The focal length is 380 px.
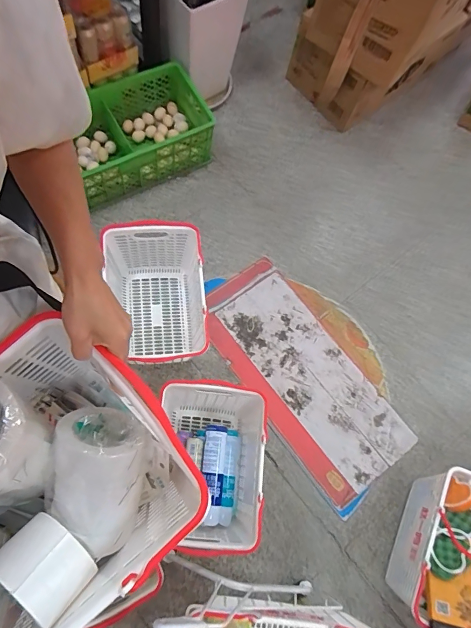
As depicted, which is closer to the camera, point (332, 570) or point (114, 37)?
point (332, 570)

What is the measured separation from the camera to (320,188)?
1662mm

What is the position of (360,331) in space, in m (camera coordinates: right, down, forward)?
(0.459, 0.078, 1.470)

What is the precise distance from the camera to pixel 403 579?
40.55 inches

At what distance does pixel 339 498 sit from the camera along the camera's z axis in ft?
4.042

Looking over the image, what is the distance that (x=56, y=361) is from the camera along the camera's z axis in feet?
1.728

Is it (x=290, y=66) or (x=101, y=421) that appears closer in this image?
(x=101, y=421)

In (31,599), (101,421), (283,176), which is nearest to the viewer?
(31,599)

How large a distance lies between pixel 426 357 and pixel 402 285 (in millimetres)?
290

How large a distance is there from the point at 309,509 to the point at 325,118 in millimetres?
1590

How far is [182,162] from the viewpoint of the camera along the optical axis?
61.14 inches

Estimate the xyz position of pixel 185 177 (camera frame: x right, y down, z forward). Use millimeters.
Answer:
(-203, -518, 1578)

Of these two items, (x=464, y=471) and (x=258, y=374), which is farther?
(x=258, y=374)

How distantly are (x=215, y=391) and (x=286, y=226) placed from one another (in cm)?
76.5

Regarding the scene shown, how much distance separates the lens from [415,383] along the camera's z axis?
1.418 meters

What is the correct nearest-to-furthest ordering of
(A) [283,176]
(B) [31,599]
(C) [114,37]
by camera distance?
1. (B) [31,599]
2. (C) [114,37]
3. (A) [283,176]

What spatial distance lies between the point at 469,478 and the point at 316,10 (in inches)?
63.41

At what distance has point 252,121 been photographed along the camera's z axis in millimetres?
1704

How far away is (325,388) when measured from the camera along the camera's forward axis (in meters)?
1.373

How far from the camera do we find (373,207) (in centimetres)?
166.7

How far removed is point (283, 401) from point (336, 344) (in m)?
0.295

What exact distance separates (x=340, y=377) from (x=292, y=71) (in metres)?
1.317

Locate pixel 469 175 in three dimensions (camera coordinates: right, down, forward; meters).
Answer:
(0.950, -0.546, 1.765)
